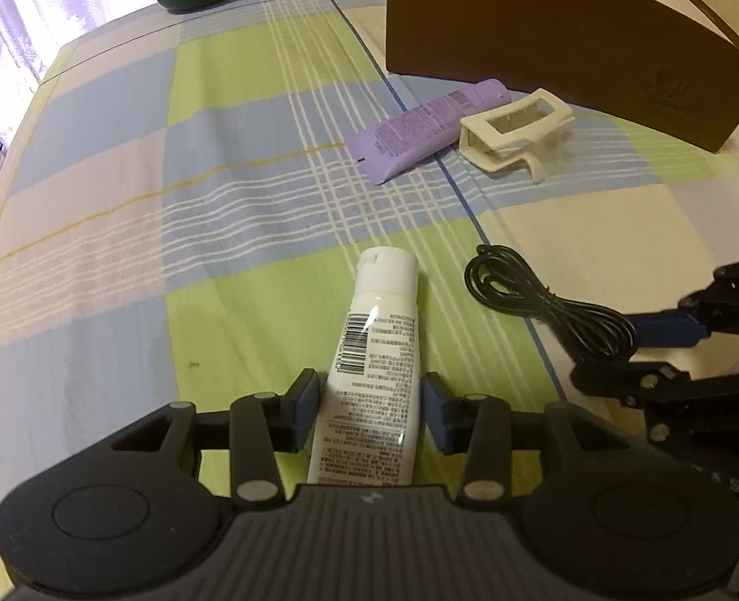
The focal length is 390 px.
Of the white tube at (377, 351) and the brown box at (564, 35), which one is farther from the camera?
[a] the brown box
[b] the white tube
a
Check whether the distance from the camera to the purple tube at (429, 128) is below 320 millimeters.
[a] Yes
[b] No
a
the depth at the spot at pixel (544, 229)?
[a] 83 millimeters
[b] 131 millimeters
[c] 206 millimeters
c
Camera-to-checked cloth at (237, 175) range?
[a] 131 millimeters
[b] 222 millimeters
b
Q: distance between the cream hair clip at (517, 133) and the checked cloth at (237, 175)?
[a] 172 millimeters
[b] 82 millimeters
a
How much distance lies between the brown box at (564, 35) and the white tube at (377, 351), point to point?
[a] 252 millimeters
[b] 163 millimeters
a
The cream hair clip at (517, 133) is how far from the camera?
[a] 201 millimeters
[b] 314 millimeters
a
